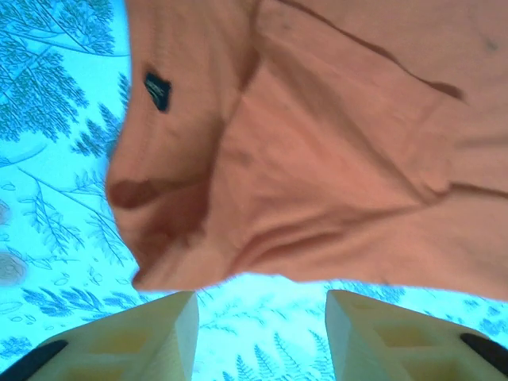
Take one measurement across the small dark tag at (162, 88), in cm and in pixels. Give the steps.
True size: about 1.3 cm
Endpoints: (150, 95), (170, 85)
Apparent size = sqrt((170 - 150)^2 + (95 - 85)^2) = 22 px
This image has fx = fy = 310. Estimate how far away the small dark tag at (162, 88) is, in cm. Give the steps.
Distance from the camera = focal length * true size / apparent size = 310 * 1.3 / 22 = 18.3 cm
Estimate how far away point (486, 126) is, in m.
0.231
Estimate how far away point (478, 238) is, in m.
0.268
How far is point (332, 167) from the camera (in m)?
0.218
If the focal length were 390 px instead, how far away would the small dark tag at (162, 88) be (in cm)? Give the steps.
Distance from the camera = focal length * true size / apparent size = 390 * 1.3 / 22 = 23.0 cm
